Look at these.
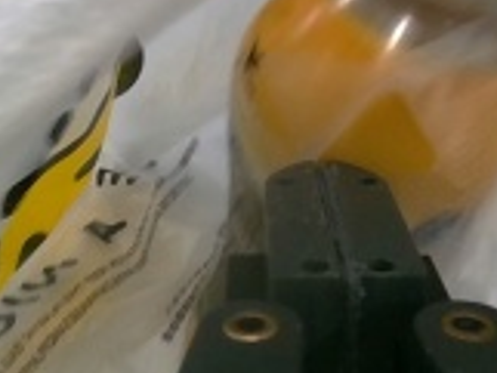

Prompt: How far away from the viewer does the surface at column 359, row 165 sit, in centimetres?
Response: 12.3 centimeters

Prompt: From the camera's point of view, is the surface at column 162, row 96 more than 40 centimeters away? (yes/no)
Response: no

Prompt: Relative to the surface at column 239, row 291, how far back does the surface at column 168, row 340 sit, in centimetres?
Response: 12.7 centimeters

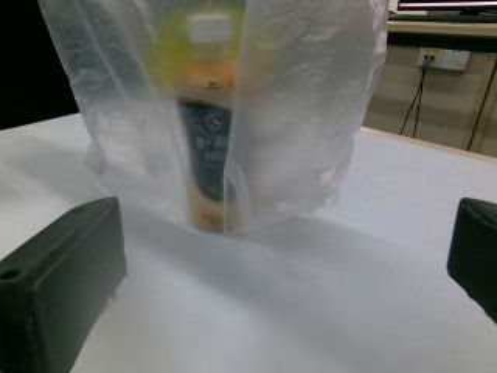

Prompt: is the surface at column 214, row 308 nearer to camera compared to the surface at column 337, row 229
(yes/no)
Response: yes

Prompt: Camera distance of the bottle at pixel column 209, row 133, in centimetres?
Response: 24.8 centimeters

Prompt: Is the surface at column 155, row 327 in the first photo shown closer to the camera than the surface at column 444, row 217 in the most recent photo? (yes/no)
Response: yes

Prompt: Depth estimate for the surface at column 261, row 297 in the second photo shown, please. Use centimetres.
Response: 22.3 centimeters

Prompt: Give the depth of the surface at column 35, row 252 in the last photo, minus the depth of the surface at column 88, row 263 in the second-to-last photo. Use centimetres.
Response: -16.2 centimeters

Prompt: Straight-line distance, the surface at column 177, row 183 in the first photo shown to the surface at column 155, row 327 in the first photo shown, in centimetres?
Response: 5.9 centimeters

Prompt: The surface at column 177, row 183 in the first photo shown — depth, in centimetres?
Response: 25.4 centimeters

